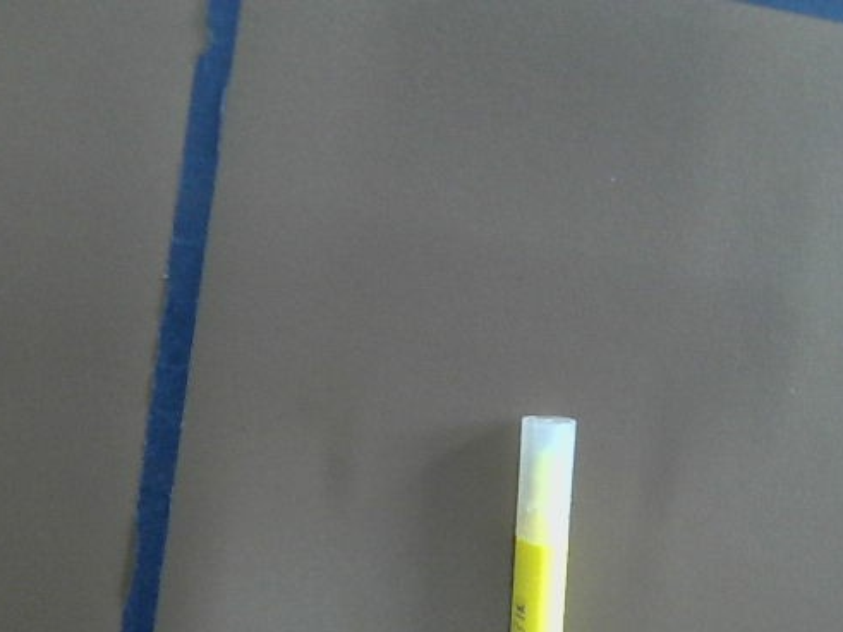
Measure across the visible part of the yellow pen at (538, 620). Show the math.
True span ≈ 1.5 cm
Endpoints: (513, 619), (562, 622)
Span in the image = √((562 - 513)² + (622 - 619)²) = 49 px
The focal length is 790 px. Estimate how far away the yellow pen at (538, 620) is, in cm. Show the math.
Depth = focal length · true span / span in the image = 790 · 1.5 / 49 = 24.2 cm
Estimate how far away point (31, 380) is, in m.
0.229
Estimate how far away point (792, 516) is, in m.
0.242
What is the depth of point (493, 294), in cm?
23.0
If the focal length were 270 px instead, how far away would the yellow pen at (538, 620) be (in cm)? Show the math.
Depth = focal length · true span / span in the image = 270 · 1.5 / 49 = 8.3 cm
